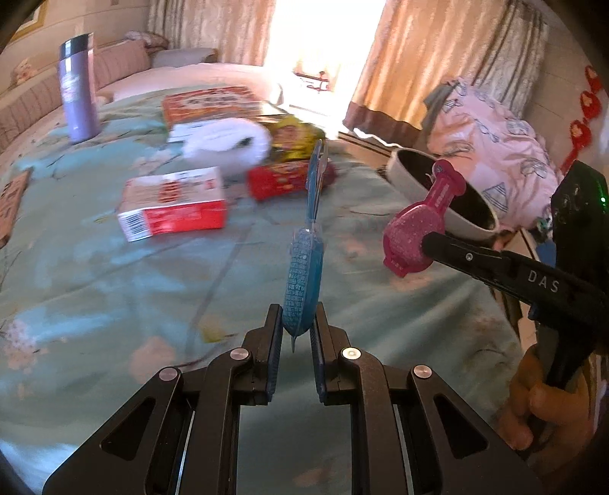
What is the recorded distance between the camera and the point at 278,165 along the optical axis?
0.210m

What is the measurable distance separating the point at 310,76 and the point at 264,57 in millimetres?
1359

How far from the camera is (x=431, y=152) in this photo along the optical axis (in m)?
1.193

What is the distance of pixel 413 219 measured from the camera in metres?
0.156

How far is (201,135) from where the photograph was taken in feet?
0.613

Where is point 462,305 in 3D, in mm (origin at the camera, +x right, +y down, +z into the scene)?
(158, 51, 174)

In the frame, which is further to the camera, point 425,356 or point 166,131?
point 166,131

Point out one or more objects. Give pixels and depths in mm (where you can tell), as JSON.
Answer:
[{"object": "flat brown box", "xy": [10, 198]}, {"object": "purple flask", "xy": [78, 88]}, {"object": "yellow wrapper", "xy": [293, 137], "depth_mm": 232}, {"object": "grey bin", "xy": [453, 206]}, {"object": "white foam net", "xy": [225, 141]}, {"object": "red-white box", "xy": [171, 202], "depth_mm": 153}]

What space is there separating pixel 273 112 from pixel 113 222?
0.841ft

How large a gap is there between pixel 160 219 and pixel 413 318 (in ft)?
0.677

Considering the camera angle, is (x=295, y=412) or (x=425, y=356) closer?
(x=295, y=412)

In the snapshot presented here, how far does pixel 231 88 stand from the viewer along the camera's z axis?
351 mm

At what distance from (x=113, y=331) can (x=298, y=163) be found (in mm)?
212

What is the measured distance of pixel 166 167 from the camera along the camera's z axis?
0.222 meters

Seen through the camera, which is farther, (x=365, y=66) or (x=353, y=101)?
(x=353, y=101)

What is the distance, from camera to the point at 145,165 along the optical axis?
21.9 cm

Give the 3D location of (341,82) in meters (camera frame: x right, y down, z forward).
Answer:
(0.624, -2.174, 2.432)

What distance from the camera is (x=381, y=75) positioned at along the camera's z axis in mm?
1317
